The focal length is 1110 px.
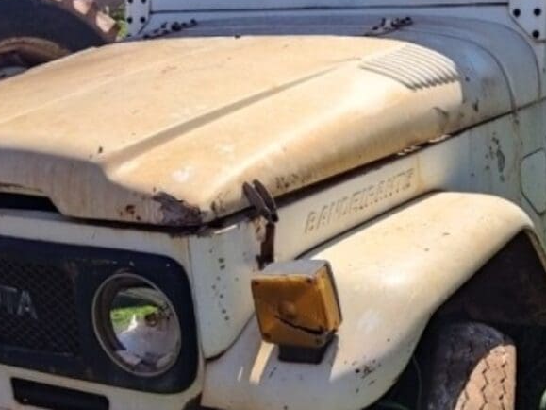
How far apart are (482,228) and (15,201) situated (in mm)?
1057

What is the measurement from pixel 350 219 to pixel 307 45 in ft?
2.53

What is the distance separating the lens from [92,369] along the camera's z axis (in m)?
2.41

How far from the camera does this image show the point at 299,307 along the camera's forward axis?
214 cm

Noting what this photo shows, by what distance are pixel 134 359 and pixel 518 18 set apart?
5.50 feet

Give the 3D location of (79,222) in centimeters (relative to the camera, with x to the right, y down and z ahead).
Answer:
(-40, 4, 237)

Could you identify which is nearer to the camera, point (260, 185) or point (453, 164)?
point (260, 185)

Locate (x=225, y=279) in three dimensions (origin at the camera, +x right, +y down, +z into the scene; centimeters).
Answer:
(-9, 15, 228)

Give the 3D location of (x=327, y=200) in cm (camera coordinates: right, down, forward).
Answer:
(13, -1, 257)

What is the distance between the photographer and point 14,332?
100 inches

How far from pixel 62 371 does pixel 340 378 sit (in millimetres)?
669

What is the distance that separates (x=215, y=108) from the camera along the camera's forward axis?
267 cm

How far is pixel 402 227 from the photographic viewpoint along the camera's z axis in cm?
261

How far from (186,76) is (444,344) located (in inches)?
40.5

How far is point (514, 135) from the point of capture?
3.28m

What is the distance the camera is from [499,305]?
2896mm

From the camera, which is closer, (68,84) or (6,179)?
(6,179)

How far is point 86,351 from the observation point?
2.40 meters

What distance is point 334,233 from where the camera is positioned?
259cm

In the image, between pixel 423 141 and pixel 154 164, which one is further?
pixel 423 141

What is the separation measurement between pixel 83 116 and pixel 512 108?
1298 mm
